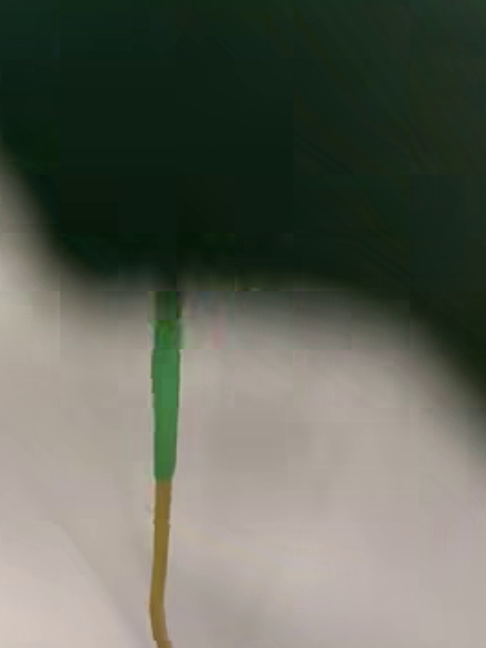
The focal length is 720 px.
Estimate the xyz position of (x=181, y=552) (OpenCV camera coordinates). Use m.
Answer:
(-0.016, 0.059, 0.189)

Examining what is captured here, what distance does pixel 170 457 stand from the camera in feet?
0.582

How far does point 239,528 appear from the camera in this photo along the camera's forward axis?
18.2 centimetres

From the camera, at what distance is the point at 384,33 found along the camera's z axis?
0.129m

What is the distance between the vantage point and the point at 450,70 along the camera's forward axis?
0.423 feet

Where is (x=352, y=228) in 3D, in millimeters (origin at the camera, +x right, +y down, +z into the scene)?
(22, -20, 145)

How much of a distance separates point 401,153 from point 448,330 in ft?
0.127

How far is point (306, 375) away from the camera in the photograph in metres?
0.161

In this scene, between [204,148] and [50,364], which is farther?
[50,364]

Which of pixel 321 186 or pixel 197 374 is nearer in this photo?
pixel 321 186

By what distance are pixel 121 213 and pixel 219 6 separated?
0.155 feet

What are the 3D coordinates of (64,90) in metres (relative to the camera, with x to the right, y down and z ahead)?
(-0.037, -0.048, 0.145)

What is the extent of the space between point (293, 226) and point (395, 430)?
0.171ft

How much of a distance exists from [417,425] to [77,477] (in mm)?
87

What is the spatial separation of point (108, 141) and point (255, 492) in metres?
0.090

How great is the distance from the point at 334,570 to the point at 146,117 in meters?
0.118

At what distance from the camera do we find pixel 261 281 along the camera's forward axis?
0.504 feet

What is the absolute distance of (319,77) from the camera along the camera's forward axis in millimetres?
134

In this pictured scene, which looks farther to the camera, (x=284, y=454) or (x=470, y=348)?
(x=284, y=454)

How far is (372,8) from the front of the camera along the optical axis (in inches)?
5.01

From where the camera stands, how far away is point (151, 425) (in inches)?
6.87
